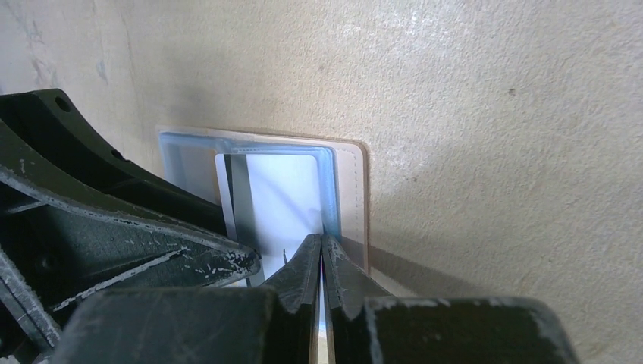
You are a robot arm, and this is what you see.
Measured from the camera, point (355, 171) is 13 cm away.
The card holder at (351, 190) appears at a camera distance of 14 cm.
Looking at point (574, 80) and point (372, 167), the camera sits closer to point (574, 80).
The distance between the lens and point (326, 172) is 14 cm.
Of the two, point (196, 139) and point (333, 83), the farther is point (196, 139).
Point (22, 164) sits 11 cm from the camera.
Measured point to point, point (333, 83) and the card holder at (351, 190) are 4 cm apart.
